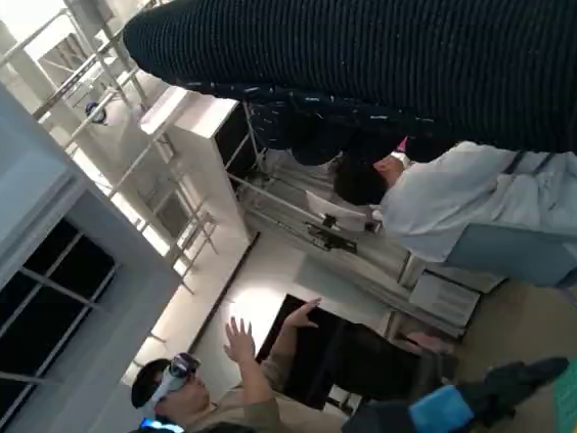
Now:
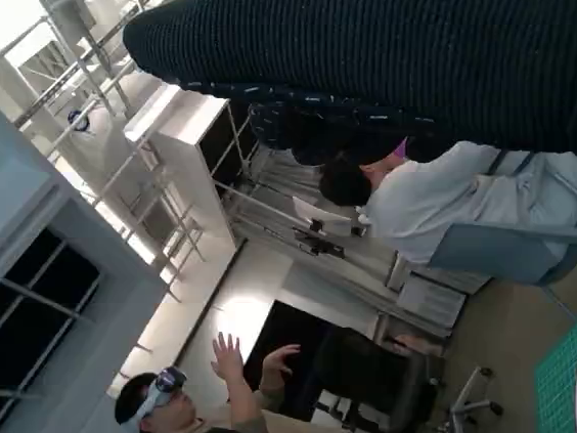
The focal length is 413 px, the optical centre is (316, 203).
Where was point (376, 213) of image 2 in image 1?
[391, 210]
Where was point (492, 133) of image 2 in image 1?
on the gripper
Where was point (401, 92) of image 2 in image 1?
on the gripper
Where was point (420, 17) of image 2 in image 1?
on the gripper
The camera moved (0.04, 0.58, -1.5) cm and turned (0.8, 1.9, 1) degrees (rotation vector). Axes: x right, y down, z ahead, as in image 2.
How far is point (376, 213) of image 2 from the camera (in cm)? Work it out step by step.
Match in image 1: (391, 210)
Lens distortion: small
With the camera's turn undone = (391, 210) rotated by (-0.8, -1.9, -1) degrees = (377, 215)
Disparity in y = 215 - 213 = 2 px, too small to triangulate
Depth by eye ≈ 132.3 cm
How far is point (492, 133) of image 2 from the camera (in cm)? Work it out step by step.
Match in image 1: it moves with the camera, so can't triangulate
Depth by eye ≈ 6.8 cm
